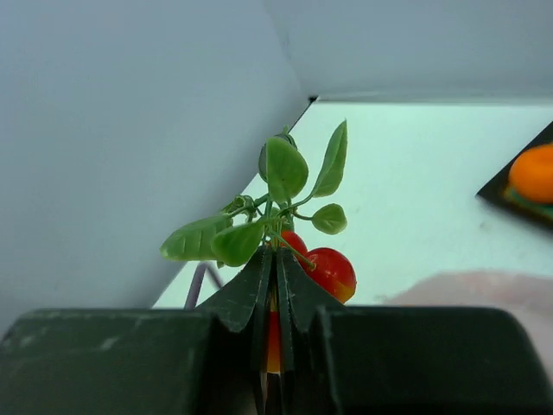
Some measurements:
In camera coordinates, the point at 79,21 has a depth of 21.3 inches.
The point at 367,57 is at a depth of 28.4 inches.
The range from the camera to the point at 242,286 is 3.8 inches.
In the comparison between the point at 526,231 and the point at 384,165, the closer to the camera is the point at 526,231.
